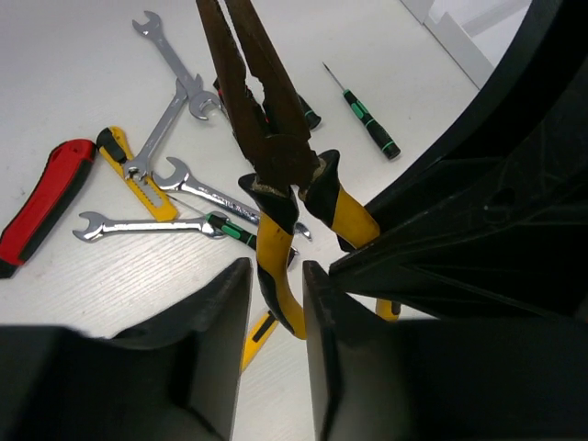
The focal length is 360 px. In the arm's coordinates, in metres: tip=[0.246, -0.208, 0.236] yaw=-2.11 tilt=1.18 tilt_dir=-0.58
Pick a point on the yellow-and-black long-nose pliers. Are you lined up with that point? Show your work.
Yellow-and-black long-nose pliers: pixel (272, 138)
Going straight down, the gripper lands at: (276, 267)
Offset right in the image: about -0.005 m
Offset up in the image: about 0.028 m
Image right, in the arm's axes = (cos(yaw), sin(yaw)) = (cos(-2.11), sin(-2.11)) = (-0.513, -0.858)
Image up, in the arm's axes = (-sin(yaw), cos(yaw)) = (0.858, -0.513)
Move = offset right * image right + offset up * image up = -0.005 * (-0.513, -0.858) + 0.028 * (0.858, -0.513) = (0.027, -0.010) m
Goal = tip + move = (0.246, -0.208) + (0.027, -0.010) = (0.273, -0.218) m
Length of the move = sqrt(0.027^2 + (-0.010)^2) = 0.029 m
Lined up (within 0.02 m)? 0.029 >= 0.02, so no
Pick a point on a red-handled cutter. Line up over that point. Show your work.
Red-handled cutter: pixel (70, 161)
Going straight down, the gripper lands at: (276, 267)
Offset right in the image: about -0.202 m
Offset up in the image: about 0.141 m
Image right, in the arm's axes = (cos(yaw), sin(yaw)) = (cos(-2.11), sin(-2.11)) = (-0.513, -0.858)
Image up, in the arm's axes = (-sin(yaw), cos(yaw)) = (0.858, -0.513)
Move = offset right * image right + offset up * image up = -0.202 * (-0.513, -0.858) + 0.141 * (0.858, -0.513) = (0.225, 0.101) m
Goal = tip + move = (0.246, -0.208) + (0.225, 0.101) = (0.471, -0.107) m
Length of the move = sqrt(0.225^2 + 0.101^2) = 0.247 m
Lined up before the move (within 0.02 m)? 0.247 >= 0.02, so no
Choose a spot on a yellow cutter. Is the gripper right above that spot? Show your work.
Yellow cutter: pixel (113, 146)
Going straight down, the gripper lands at: (276, 267)
Offset right in the image: about -0.164 m
Offset up in the image: about 0.164 m
Image right, in the arm's axes = (cos(yaw), sin(yaw)) = (cos(-2.11), sin(-2.11)) = (-0.513, -0.858)
Image up, in the arm's axes = (-sin(yaw), cos(yaw)) = (0.858, -0.513)
Move = offset right * image right + offset up * image up = -0.164 * (-0.513, -0.858) + 0.164 * (0.858, -0.513) = (0.225, 0.057) m
Goal = tip + move = (0.246, -0.208) + (0.225, 0.057) = (0.471, -0.151) m
Length of the move = sqrt(0.225^2 + 0.057^2) = 0.232 m
Lined up (within 0.02 m)? 0.232 >= 0.02, so no
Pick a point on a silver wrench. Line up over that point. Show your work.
Silver wrench: pixel (152, 31)
Going straight down, the gripper lands at: (276, 267)
Offset right in the image: about -0.144 m
Offset up in the image: about 0.322 m
Image right, in the arm's axes = (cos(yaw), sin(yaw)) = (cos(-2.11), sin(-2.11)) = (-0.513, -0.858)
Image up, in the arm's axes = (-sin(yaw), cos(yaw)) = (0.858, -0.513)
Move = offset right * image right + offset up * image up = -0.144 * (-0.513, -0.858) + 0.322 * (0.858, -0.513) = (0.350, -0.042) m
Goal = tip + move = (0.246, -0.208) + (0.350, -0.042) = (0.596, -0.250) m
Length of the move = sqrt(0.350^2 + (-0.042)^2) = 0.353 m
Lined up before the move (within 0.02 m)? 0.353 >= 0.02, so no
